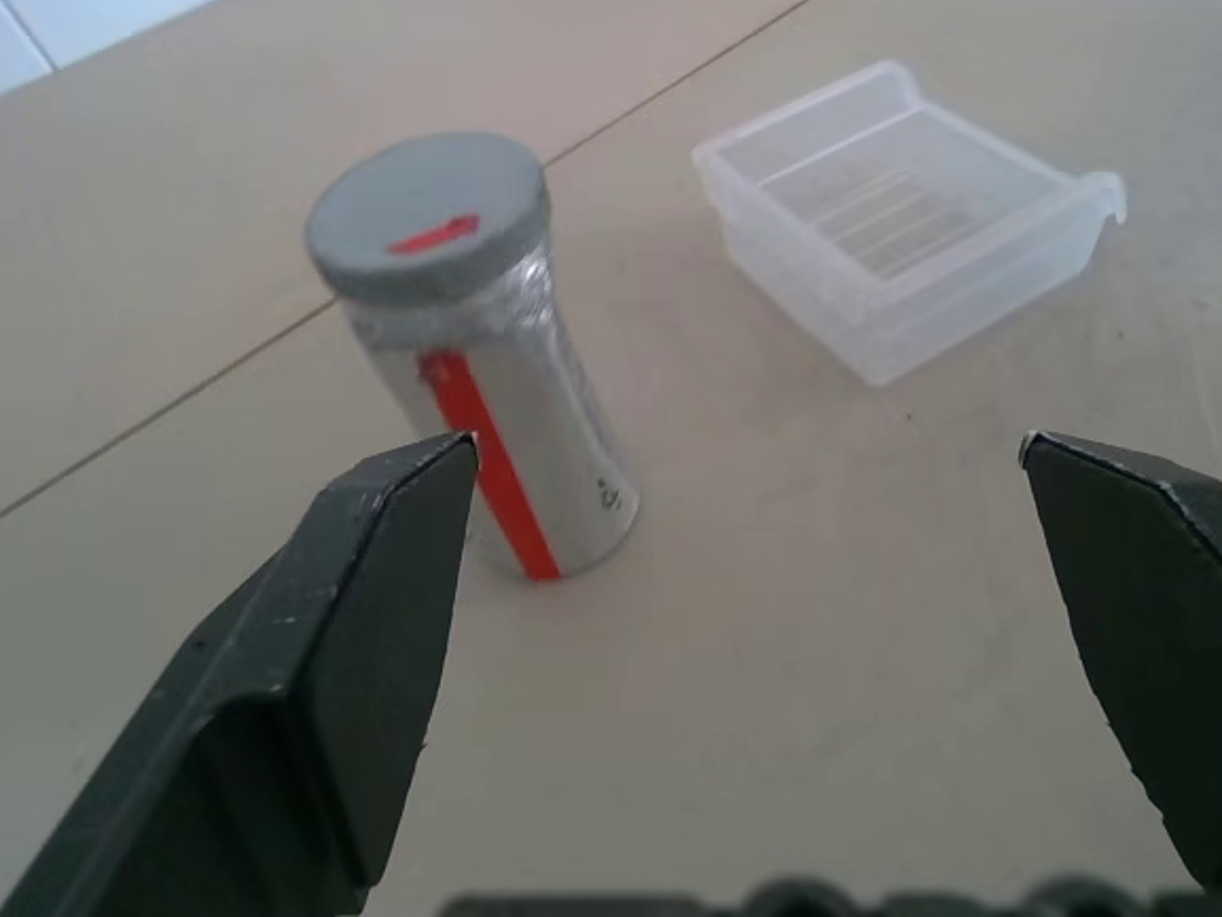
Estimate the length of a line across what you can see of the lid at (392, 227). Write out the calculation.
True size ≈ 4.7 cm
Edge pixels: (308, 244), (547, 197)
Size in the image = √((547 − 308)² + (244 − 197)²) = 244 px
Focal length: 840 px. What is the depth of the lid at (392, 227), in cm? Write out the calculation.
Depth = focal length × true size / size in the image = 840 × 4.7 / 244 = 16.2 cm
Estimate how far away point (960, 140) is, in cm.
32.1
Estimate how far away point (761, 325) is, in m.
0.285
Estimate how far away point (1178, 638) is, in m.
0.074
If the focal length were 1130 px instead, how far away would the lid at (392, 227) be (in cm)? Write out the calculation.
Depth = focal length × true size / size in the image = 1130 × 4.7 / 244 = 21.8 cm
